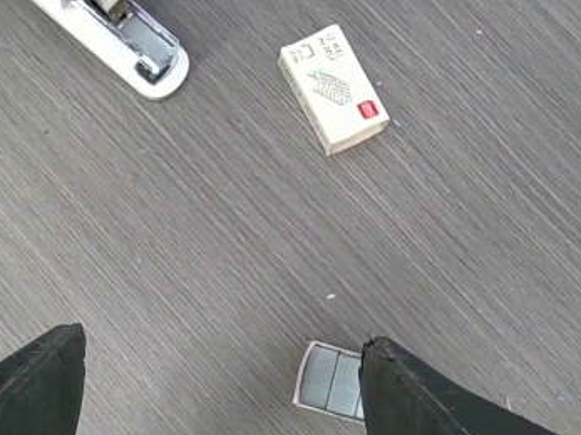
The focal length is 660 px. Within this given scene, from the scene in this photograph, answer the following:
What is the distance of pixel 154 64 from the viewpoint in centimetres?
31.2

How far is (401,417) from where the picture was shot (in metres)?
0.112

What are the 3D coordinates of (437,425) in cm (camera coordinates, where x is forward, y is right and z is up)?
(9.2, 2.1, -2.9)

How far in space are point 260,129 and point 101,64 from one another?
0.085m

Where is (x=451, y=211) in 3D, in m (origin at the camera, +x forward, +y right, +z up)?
(0.321, 0.076, 0.002)

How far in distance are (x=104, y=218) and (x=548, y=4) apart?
0.806 feet

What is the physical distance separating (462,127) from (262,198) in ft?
0.341

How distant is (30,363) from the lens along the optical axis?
11.4 cm

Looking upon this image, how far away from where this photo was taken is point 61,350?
0.412 feet

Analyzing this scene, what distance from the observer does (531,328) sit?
1.024ft

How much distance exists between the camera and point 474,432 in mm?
88

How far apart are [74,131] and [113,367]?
4.54 inches

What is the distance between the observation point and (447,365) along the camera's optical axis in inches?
11.99

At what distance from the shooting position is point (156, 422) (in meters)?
0.287

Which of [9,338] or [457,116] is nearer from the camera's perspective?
[9,338]

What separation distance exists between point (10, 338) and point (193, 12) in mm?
182

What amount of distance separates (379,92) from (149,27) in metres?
0.115

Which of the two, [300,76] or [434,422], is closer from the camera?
[434,422]

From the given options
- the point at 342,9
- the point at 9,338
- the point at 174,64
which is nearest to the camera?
the point at 9,338

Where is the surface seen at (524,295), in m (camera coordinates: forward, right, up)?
(0.315, 0.109, -0.037)

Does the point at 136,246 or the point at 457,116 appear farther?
the point at 457,116

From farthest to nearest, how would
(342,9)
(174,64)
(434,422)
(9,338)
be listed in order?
1. (342,9)
2. (174,64)
3. (9,338)
4. (434,422)

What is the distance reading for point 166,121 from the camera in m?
0.319
